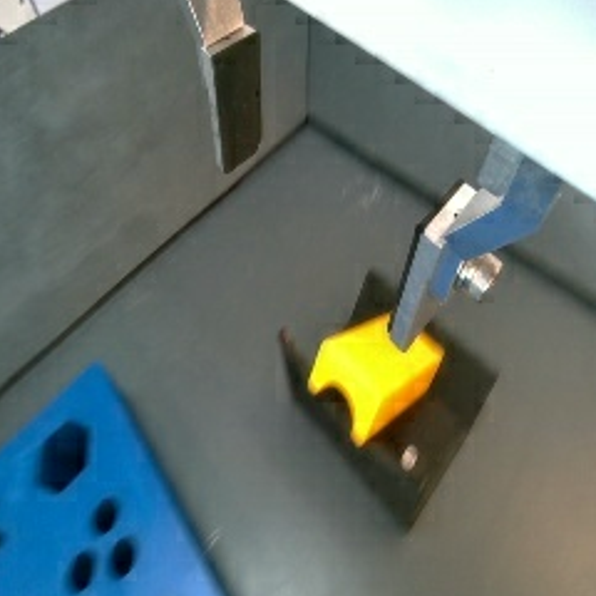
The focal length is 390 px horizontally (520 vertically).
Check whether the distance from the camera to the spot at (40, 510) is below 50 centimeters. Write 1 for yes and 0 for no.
1
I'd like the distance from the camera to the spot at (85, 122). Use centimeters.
Its depth is about 39.9 centimeters.
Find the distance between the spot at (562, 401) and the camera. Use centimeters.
30.7 centimeters or so.
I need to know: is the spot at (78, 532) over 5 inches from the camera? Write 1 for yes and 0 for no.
1
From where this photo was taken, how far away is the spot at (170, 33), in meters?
Estimated at 0.436 meters.
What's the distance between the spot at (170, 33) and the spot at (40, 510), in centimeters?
roughly 38.0 centimeters
